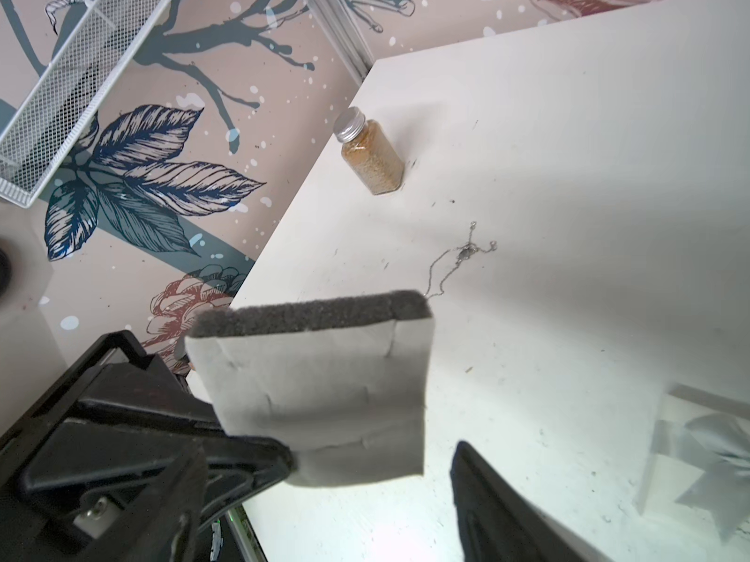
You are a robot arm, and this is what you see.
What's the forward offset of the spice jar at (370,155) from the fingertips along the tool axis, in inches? About 15 inches.
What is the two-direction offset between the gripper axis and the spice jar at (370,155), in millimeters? Right: 51 millimeters, then up: 37 millimeters.
